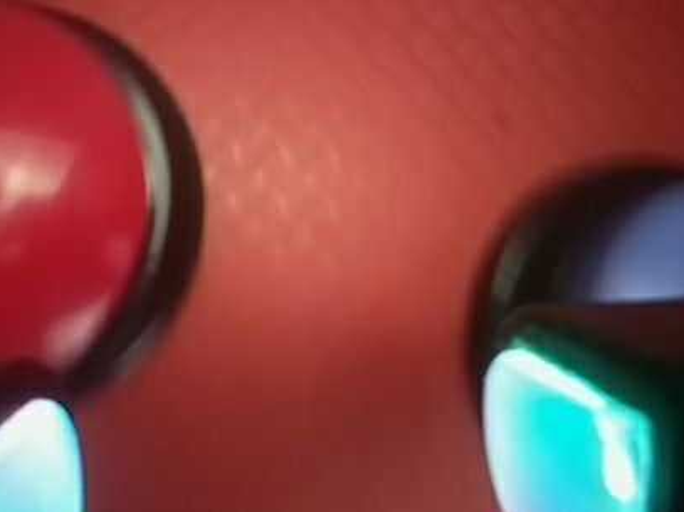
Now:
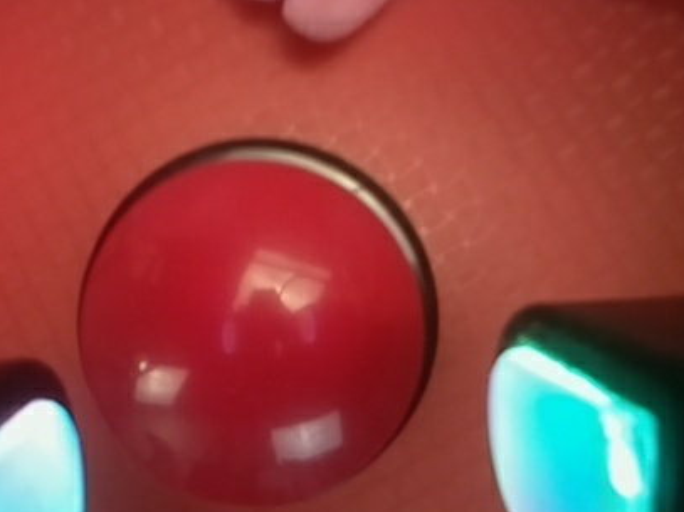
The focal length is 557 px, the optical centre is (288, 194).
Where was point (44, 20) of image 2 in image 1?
out of view
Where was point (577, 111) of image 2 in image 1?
out of view
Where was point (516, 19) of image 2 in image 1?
out of view
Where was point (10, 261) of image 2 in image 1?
out of view
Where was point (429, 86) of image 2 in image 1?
out of view
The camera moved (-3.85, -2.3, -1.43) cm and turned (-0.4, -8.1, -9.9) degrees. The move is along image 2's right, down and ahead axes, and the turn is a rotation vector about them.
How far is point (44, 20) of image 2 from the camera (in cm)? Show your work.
In image 1: out of view, so can't triangulate
Estimated depth ≈ 15.4 cm
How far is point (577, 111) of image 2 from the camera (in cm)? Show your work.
In image 1: out of view, so can't triangulate
Estimated depth ≈ 14.8 cm
